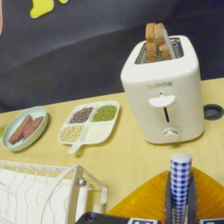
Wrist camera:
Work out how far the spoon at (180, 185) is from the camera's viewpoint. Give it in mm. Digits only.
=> 95
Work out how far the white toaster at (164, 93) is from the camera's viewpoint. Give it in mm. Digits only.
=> 229
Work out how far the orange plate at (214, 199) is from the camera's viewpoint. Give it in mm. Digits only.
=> 79
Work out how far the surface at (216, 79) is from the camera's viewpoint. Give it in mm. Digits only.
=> 416
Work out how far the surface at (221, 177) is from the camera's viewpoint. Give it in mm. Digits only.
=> 210
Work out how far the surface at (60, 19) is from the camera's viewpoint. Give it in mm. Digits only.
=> 492
